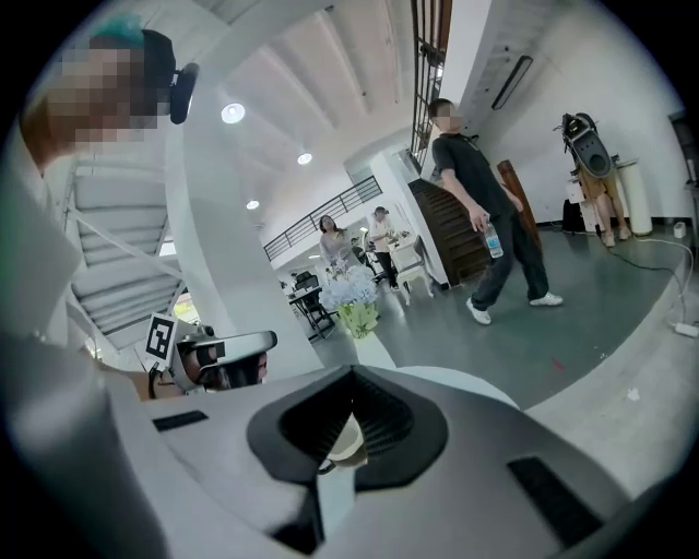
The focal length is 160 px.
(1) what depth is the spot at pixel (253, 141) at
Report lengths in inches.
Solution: around 127.9 inches
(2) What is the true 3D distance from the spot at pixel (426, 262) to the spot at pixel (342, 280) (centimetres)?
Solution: around 227.0 centimetres
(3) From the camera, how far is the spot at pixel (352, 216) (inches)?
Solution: around 205.3 inches
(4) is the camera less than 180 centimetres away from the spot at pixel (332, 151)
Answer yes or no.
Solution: no
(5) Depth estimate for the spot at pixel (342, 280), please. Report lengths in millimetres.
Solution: around 337 millimetres
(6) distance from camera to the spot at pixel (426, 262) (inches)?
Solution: around 90.5 inches
